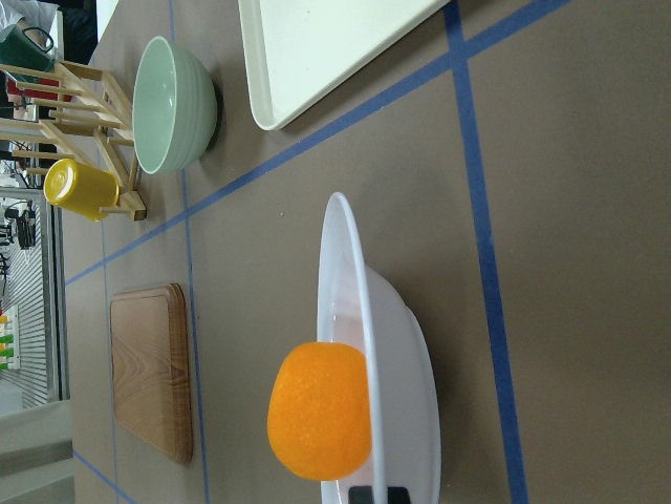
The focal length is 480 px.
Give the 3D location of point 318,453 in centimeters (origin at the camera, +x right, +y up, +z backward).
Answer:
(-0.8, -9.0, -21.4)

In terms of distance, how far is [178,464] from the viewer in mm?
604

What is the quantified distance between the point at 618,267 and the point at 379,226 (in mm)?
146

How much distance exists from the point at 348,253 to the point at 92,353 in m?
0.863

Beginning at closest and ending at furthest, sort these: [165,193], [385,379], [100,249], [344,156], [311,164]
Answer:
[385,379]
[344,156]
[311,164]
[165,193]
[100,249]

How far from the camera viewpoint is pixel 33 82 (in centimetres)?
75.1

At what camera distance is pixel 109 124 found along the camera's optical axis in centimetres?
66.5

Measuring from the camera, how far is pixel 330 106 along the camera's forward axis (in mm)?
354

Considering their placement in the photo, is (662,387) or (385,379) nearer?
(385,379)

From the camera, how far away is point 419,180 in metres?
0.287

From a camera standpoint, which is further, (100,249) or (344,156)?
(100,249)

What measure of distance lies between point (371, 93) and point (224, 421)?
0.362m

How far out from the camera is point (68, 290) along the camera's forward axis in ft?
3.784

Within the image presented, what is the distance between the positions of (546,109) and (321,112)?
0.179 meters

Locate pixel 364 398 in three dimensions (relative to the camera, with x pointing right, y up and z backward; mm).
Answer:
(13, -66, -215)

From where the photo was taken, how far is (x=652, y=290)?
0.192m

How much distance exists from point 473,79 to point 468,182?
0.054m

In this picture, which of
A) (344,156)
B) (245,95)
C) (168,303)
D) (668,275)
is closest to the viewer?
(668,275)

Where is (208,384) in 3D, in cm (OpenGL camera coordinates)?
(-14.1, -14.8, -53.3)

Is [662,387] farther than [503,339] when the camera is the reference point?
No

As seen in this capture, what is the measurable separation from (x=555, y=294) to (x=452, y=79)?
0.129 metres

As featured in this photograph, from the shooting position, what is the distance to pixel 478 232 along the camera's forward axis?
255 millimetres

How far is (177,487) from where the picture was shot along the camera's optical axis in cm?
60.9
